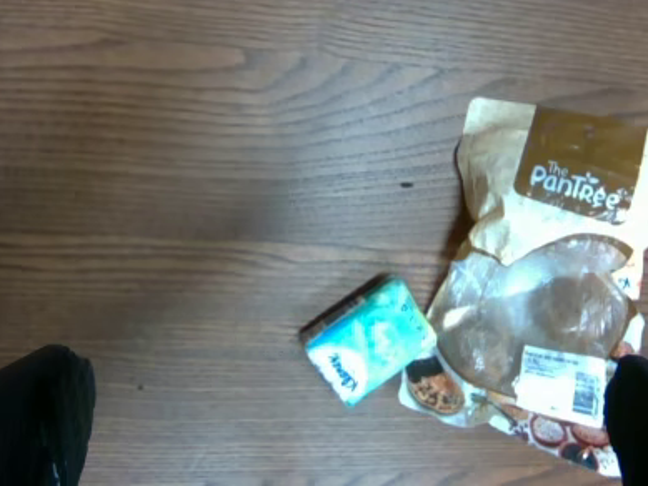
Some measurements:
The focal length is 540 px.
So is the teal packet left of the fingers, or right of them?
=> right
distance camera the teal packet
(Unit: meters) A rough figure will do. Leave out the unit.
=> 0.34
